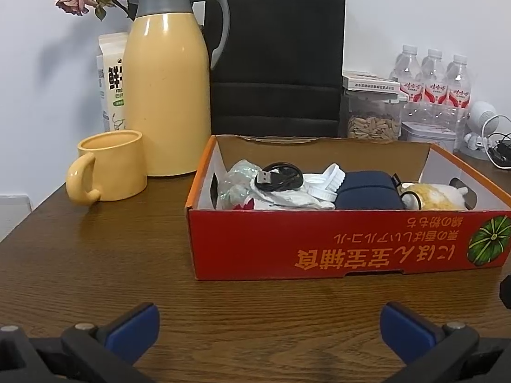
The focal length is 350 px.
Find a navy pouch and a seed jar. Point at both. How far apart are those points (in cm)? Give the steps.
Navy pouch: pixel (367, 194), depth ~ 33.5 cm
Seed jar: pixel (372, 115), depth ~ 61.1 cm
Offset across the image ~ 19.5 cm
Depth offset = 61.1 - 33.5 = 27.6 cm
Total distance = sqrt(offset across the image**2 + depth offset**2) = sqrt(19.5**2 + 27.6**2) = 33.8 cm
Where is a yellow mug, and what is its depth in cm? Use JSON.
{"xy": [109, 173], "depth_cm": 42.4}
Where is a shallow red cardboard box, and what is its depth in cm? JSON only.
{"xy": [348, 247], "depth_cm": 28.9}
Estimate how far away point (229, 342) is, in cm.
24.1
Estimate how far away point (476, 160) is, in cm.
68.8
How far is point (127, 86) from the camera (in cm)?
46.4
